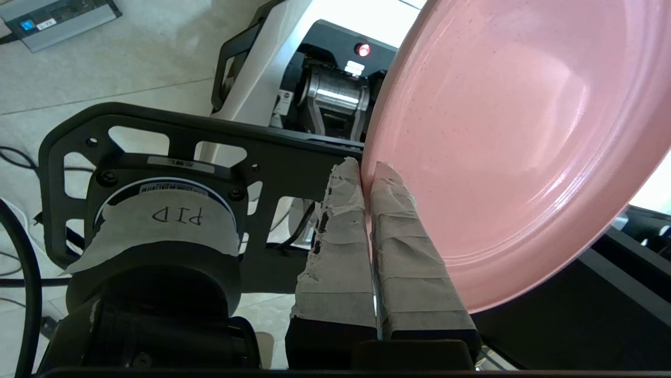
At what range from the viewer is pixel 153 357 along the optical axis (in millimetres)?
127

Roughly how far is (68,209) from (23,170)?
101.8 cm

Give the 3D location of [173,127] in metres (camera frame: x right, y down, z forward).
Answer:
(-0.108, -0.044, 0.224)

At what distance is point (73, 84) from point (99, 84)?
0.059 meters

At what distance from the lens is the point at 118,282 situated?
16.0 centimetres

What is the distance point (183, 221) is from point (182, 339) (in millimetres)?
78

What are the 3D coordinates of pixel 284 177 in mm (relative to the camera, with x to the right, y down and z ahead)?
(-40, -13, 262)

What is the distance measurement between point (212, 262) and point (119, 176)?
90 millimetres

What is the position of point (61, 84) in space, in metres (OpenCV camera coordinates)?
(-0.711, -0.282, 0.867)

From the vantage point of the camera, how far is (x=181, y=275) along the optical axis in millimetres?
170

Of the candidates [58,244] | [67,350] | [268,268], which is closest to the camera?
[67,350]

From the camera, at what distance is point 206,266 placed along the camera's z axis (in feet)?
0.592

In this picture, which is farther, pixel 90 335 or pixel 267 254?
pixel 267 254

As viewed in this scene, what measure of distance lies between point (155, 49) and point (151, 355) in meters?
0.956

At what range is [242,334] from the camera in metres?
0.156

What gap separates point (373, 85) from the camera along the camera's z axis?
0.919 m

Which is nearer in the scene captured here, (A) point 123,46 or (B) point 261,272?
(B) point 261,272

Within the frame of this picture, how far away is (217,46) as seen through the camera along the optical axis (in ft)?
2.989

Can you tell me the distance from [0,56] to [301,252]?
983 mm

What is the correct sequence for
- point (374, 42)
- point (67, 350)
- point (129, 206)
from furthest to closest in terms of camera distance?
point (374, 42) → point (129, 206) → point (67, 350)

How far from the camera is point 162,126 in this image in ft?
0.740

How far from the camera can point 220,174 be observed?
9.45 inches

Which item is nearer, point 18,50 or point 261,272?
point 261,272
